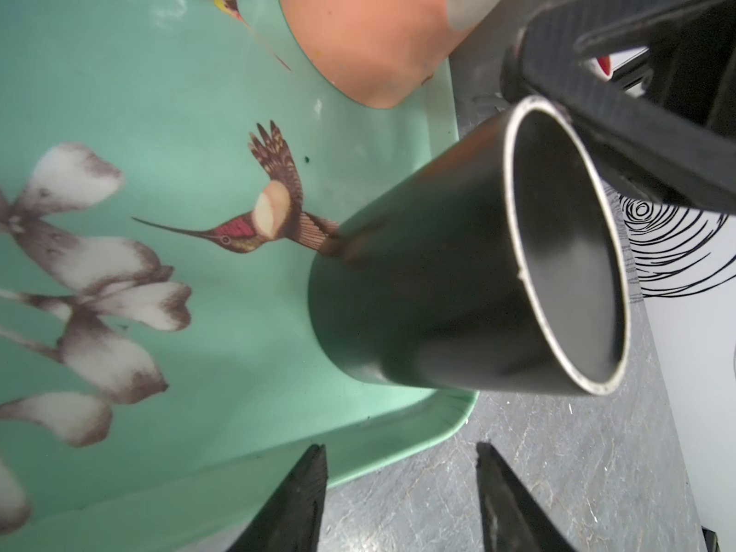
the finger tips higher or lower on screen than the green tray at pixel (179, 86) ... lower
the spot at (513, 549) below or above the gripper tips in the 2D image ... below
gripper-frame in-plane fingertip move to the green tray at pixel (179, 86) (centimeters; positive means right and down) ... (-8.4, -9.6)
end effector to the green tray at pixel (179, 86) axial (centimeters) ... 7.3
